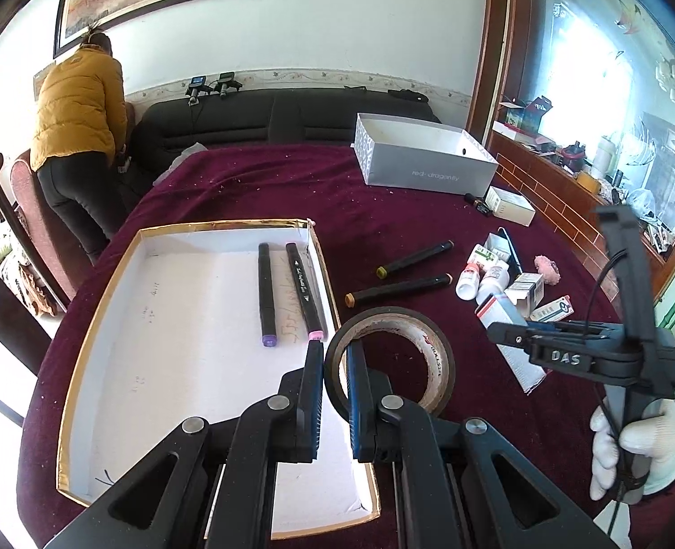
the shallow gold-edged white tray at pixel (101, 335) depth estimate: 18.3 cm
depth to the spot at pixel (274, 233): 33.1 cm
